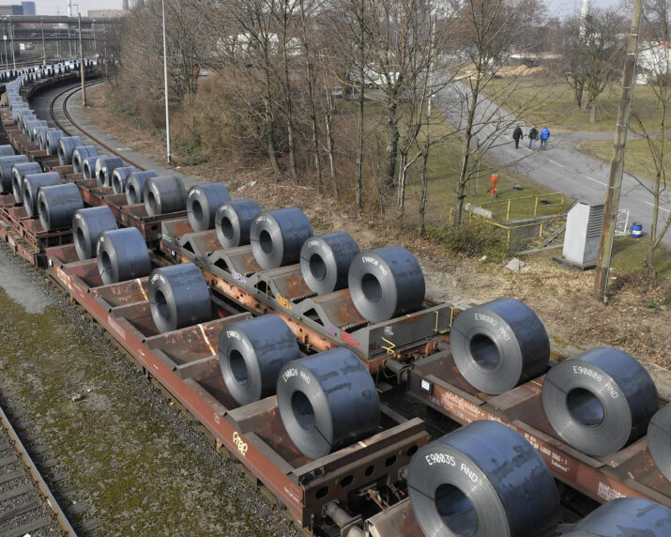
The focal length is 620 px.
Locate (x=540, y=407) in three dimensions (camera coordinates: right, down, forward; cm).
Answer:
(334, 228, 1016)

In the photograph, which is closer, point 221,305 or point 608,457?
point 608,457

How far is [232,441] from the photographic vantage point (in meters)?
9.08

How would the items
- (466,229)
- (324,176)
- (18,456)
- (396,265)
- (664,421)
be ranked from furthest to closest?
1. (324,176)
2. (466,229)
3. (396,265)
4. (18,456)
5. (664,421)

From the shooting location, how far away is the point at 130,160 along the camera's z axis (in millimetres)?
37914

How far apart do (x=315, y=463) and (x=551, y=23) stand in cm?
3080

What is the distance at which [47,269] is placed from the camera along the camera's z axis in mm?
17810

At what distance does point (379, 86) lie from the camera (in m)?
23.0

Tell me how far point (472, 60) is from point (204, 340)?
1309 centimetres

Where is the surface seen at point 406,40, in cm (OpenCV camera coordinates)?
(243, -775, 2119)

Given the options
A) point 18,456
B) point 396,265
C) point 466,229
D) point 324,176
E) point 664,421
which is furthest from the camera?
point 324,176

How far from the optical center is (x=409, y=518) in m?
7.49

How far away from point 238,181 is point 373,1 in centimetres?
1272

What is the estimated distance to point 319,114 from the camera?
30.8m

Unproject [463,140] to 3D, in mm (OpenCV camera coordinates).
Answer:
(4495, -4510, 21893)

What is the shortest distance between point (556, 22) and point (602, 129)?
16.9 meters

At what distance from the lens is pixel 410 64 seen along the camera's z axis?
21.2 metres

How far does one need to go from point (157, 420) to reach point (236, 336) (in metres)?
2.54

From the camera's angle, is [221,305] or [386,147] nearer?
[221,305]

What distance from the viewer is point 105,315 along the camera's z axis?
43.3 feet

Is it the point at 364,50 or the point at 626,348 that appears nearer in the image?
the point at 626,348

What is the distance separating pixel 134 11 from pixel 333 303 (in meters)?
73.2

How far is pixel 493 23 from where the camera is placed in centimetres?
1922
